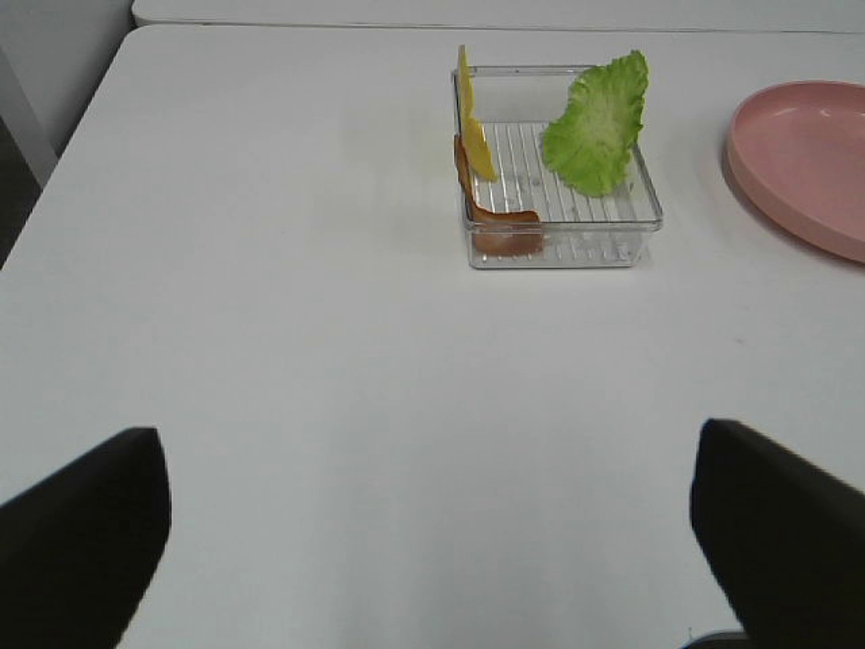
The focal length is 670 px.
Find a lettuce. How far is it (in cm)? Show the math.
Pixel: (598, 122)
Edge pixels: (574, 188), (615, 59)
Span in the image = sqrt((615 - 574)^2 + (188 - 59)^2) = 135 px
True span ≈ 9.9 cm
Depth = focal length * true span / span in the image = 670 * 9.9 / 135 = 49.1 cm
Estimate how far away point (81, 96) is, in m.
0.613
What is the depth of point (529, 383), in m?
0.413
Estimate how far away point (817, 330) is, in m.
0.446
